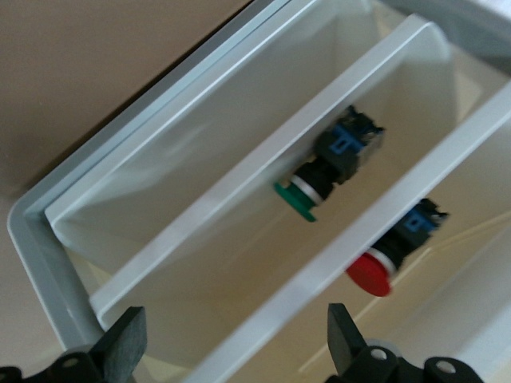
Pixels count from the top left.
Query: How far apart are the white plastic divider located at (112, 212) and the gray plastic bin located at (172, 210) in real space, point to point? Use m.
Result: 0.047
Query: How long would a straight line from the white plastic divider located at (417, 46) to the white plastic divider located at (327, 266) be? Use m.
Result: 0.142
